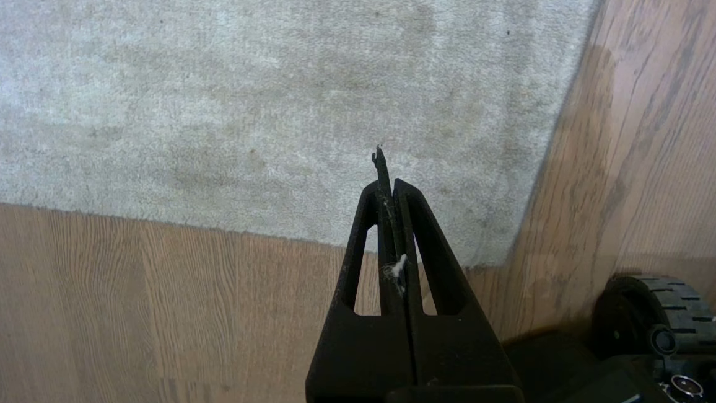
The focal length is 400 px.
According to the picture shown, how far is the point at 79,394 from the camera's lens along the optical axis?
2.118 ft

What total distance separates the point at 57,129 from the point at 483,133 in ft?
1.624

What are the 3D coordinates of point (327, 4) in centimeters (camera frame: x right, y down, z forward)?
(-3.1, -19.9, 41.3)

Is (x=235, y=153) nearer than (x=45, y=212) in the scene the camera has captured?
Yes

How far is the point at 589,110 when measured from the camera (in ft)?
1.484

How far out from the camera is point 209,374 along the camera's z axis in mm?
617

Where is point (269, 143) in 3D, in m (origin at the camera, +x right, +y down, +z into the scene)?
(-0.101, -0.067, 0.469)

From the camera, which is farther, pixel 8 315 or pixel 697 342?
pixel 8 315

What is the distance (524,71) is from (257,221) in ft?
1.149

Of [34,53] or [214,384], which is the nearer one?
[34,53]

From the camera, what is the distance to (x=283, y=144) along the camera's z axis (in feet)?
1.538

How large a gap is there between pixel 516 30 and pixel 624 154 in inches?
7.80

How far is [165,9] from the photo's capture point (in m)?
0.420

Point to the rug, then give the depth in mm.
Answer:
(238, 95), 450 mm

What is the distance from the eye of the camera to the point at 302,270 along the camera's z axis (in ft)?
1.777

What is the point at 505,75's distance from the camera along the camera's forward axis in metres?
0.430

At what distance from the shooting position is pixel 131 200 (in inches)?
19.87

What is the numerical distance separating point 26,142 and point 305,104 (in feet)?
1.130
